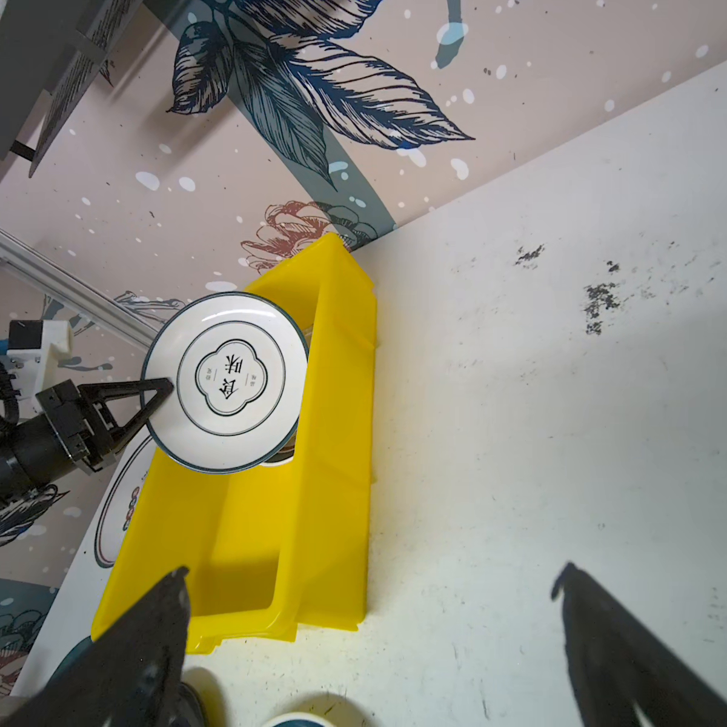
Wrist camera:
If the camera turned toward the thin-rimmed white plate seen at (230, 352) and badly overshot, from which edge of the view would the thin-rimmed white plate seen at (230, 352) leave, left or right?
Right.

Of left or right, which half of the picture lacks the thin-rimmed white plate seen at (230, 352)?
Right.

